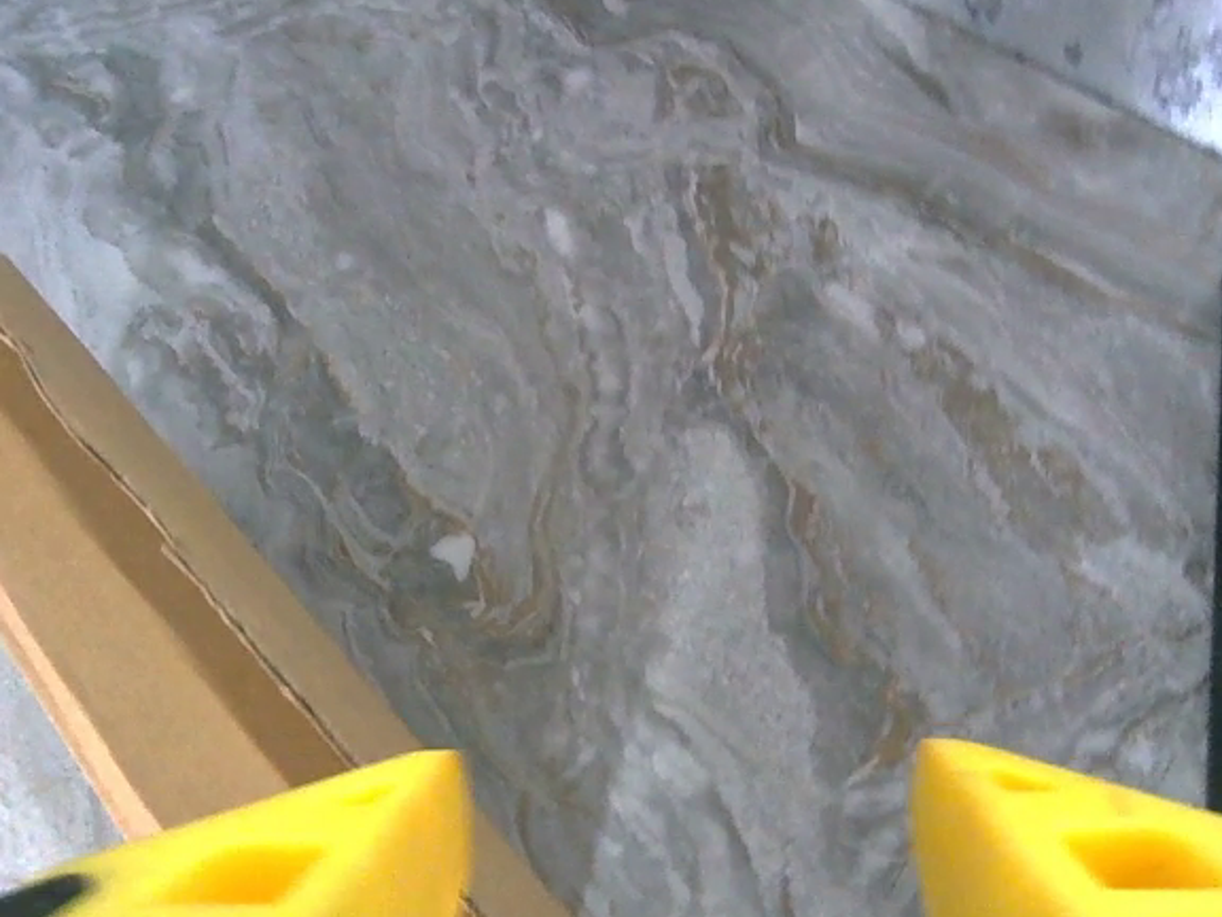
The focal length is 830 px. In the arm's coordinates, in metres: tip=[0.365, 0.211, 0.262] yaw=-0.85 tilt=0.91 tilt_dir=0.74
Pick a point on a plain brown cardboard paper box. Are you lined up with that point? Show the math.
Plain brown cardboard paper box: at (196, 693)
Where the gripper would land, going straight down: (713, 860)
Error right in the image ≈ -0.110 m
Error up in the image ≈ 0.029 m
Image right, in the arm's axes = (cos(yaw), sin(yaw)) = (cos(-0.85), sin(-0.85)) = (0.660, -0.751)
Image up, in the arm's axes = (-sin(yaw), cos(yaw)) = (0.751, 0.660)
Move = error right × image right + error up × image up = -0.110 × (0.660, -0.751) + 0.029 × (0.751, 0.660) = (-0.051, 0.102) m
Goal = tip + move = (0.365, 0.211) + (-0.051, 0.102) = (0.314, 0.313) m
Distance to move = √((-0.051)² + 0.102²) = 0.114 m
Lined up (within 0.02 m)? 0.114 ≥ 0.02, so no
